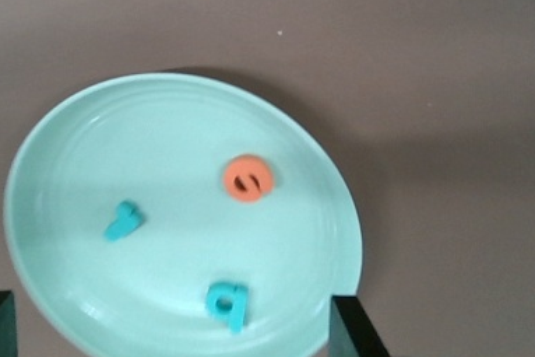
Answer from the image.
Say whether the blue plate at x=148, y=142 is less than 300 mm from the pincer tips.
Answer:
yes
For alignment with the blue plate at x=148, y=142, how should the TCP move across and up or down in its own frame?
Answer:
left: 24 mm and up: 26 mm
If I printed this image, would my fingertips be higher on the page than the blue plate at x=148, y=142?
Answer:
no
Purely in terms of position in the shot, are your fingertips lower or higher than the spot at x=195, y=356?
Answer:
higher
